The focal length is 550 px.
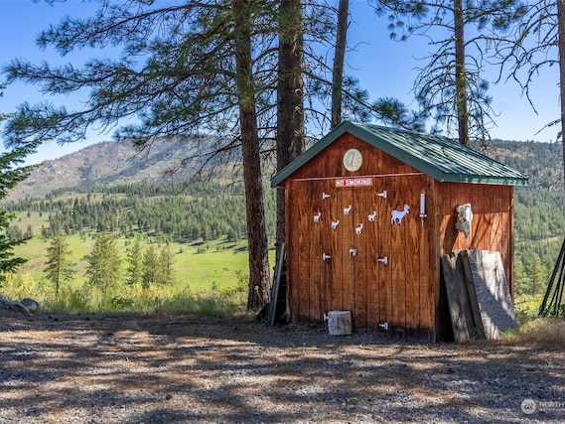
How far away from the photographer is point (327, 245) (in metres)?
7.87

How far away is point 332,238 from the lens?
25.6 feet

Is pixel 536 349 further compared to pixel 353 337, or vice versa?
pixel 353 337

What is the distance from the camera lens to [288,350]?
20.8 feet

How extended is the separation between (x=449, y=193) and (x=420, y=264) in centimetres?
98

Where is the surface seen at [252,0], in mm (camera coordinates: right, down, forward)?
(-492, -3489, 9097)

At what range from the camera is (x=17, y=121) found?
27.6 ft

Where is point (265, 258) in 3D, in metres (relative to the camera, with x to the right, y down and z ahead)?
(-0.33, 0.91, 10.78)

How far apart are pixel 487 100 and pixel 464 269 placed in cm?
658

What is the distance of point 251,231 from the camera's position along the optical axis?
414 inches

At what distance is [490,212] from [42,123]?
6933mm

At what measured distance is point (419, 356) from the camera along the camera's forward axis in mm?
5874

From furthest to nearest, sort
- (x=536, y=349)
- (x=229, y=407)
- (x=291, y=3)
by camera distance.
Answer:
1. (x=291, y=3)
2. (x=536, y=349)
3. (x=229, y=407)

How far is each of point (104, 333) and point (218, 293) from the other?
7147 millimetres

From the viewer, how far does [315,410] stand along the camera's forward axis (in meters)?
3.99

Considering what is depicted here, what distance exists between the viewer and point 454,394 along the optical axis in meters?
4.42

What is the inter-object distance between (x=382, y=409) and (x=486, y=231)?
4363 mm

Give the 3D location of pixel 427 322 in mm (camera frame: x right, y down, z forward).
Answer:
(1797, 1366, 6858)

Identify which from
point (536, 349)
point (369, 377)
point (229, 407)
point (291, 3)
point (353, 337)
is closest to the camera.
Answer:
point (229, 407)

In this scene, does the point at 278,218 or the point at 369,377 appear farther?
the point at 278,218

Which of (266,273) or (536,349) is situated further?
(266,273)

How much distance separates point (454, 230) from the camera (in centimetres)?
709

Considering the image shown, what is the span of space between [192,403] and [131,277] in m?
59.2
